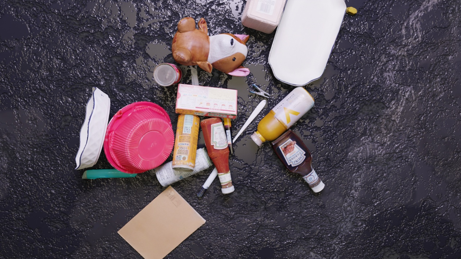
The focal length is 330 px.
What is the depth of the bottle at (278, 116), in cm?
87.7
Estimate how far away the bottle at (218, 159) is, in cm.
88.3
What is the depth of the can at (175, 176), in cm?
89.9
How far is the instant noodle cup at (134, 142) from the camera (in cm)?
82.6
